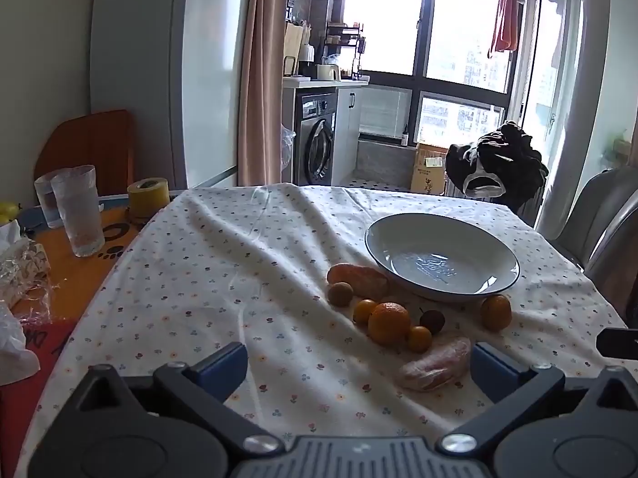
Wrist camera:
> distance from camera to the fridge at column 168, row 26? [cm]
Looks like 72.0 cm.
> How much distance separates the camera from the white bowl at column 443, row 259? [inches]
Maybe 18.3 in.
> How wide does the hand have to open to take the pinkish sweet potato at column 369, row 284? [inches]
It measures about 1.3 in.
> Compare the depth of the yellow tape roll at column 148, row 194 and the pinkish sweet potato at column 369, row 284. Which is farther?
Looks like the yellow tape roll.
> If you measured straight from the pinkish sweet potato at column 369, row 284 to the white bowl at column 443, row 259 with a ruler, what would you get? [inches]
They're about 5.4 in apart.
